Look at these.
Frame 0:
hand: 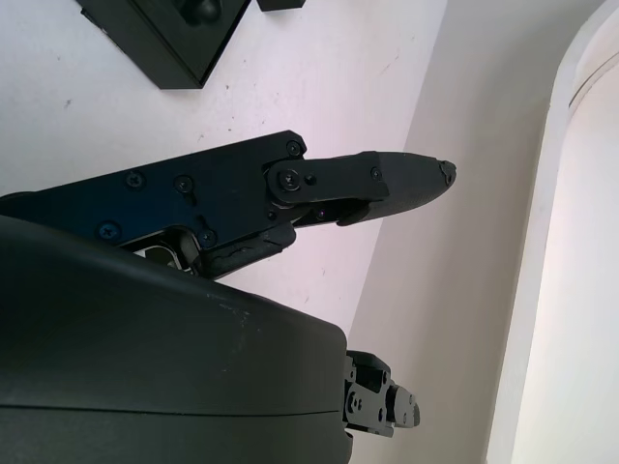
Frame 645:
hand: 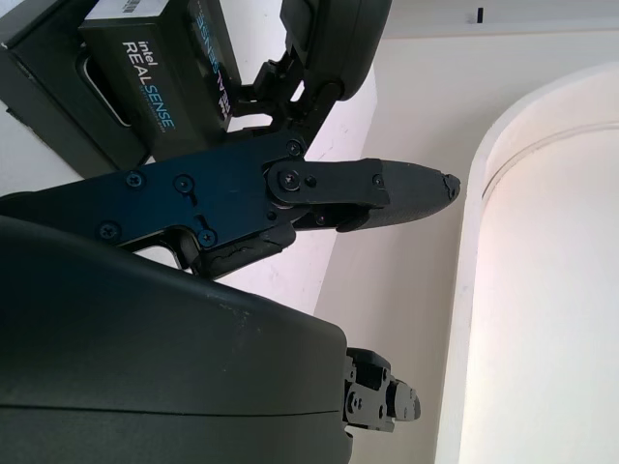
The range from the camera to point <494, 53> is 112 centimeters.
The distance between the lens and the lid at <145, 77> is 20 centimeters.
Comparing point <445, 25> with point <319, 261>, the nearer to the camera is point <319, 261>.
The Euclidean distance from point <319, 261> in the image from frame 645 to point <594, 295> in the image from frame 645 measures 56 centimeters.
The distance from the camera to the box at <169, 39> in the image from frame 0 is 21 centimeters.
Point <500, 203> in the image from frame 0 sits 82 centimeters from the camera.
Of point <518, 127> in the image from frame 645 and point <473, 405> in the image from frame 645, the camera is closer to point <473, 405> in the image from frame 645.
